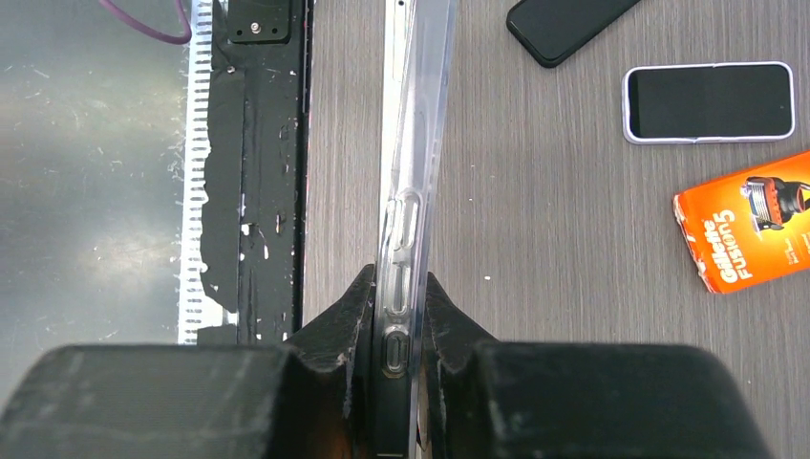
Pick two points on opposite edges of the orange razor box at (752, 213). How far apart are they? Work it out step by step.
Real size ≈ 10.0 cm
Endpoints: (739, 172), (772, 278)
Size in pixels = sqrt((772 - 739)^2 + (278 - 172)^2) = 111 px
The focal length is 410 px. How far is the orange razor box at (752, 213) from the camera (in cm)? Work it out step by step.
Depth = focal length * real size / size in pixels = 410 * 10.0 / 111 = 36.9 cm
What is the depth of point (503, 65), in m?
0.427
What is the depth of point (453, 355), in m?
0.075
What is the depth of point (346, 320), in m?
0.094
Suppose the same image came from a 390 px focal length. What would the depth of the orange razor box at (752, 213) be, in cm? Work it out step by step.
Depth = focal length * real size / size in pixels = 390 * 10.0 / 111 = 35.1 cm
